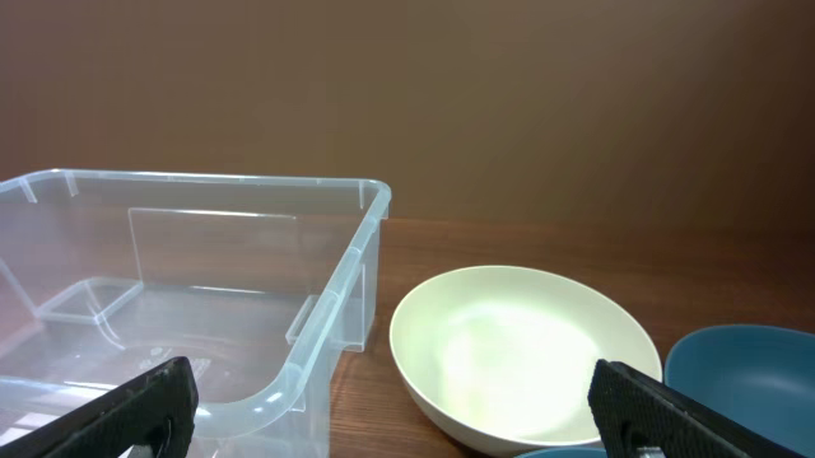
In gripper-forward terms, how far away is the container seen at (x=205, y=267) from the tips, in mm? 320 mm
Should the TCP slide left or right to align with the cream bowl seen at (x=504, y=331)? right
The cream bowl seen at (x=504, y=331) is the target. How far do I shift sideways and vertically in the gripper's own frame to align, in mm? 95 mm right and 183 mm down
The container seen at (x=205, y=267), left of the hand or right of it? left
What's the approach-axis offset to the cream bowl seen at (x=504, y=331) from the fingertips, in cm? 24.6 cm
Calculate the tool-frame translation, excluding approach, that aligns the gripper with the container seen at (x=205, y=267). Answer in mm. 220 mm left and 157 mm down
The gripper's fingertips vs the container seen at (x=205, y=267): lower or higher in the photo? lower
